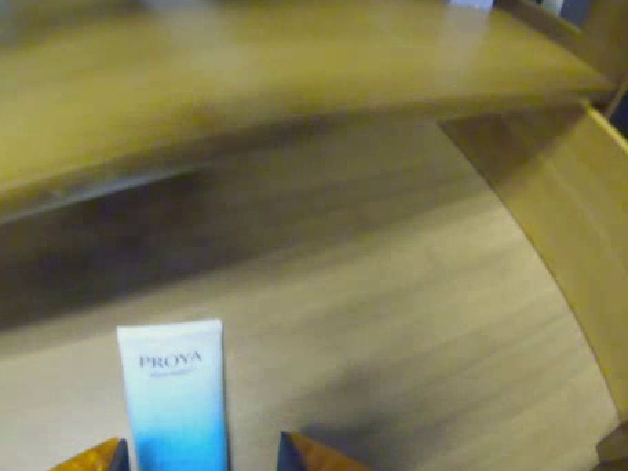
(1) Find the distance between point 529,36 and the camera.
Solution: The camera is 21.1 cm from point 529,36.
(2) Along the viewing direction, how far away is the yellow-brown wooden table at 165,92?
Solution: I'd say 12.7 cm.
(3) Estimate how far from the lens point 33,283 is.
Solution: The camera is 19.7 cm from point 33,283.
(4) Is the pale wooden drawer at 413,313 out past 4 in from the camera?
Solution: Yes
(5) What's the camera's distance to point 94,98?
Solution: 12.3 cm from the camera.
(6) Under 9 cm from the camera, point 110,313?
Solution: No
